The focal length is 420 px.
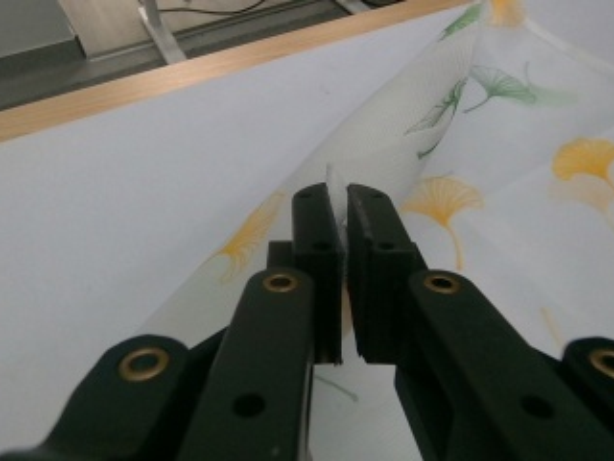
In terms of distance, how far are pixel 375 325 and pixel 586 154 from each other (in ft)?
0.792

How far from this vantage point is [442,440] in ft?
0.221

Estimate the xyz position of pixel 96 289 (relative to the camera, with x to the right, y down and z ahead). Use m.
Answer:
(-0.099, 0.028, 0.196)

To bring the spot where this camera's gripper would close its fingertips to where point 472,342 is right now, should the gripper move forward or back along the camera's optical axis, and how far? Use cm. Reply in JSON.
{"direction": "back", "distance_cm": 5.0}

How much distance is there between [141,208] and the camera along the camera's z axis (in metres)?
0.225

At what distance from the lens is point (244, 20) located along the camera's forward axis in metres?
1.665

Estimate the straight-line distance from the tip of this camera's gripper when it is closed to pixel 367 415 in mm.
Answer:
89

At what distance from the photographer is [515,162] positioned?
0.252 metres

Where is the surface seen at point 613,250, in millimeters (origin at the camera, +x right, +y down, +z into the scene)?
(159, 10, 213)

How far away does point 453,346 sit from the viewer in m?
0.061

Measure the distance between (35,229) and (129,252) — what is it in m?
0.054

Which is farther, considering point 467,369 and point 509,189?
point 509,189

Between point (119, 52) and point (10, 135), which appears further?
point (119, 52)

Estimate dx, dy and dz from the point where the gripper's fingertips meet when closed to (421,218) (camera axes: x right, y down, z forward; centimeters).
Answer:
(5.1, -0.9, 11.2)

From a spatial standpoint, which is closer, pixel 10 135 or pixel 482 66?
pixel 10 135

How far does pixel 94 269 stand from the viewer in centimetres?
20.2

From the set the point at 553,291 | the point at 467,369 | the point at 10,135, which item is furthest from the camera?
the point at 10,135

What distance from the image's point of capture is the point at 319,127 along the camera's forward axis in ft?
0.875

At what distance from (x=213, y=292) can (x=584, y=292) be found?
0.177 metres

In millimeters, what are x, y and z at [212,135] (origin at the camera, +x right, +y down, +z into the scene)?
(-59, -59, 260)

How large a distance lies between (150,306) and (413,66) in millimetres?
249

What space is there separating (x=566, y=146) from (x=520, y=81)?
0.231 feet

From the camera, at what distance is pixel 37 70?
1.401m

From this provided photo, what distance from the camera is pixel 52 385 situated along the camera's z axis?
0.170 meters

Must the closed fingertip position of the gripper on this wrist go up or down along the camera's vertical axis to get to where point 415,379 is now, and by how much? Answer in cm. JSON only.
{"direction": "down", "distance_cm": 2.6}

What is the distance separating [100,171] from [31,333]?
0.321 feet

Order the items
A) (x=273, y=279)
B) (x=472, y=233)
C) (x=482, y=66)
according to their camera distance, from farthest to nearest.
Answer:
(x=482, y=66), (x=472, y=233), (x=273, y=279)
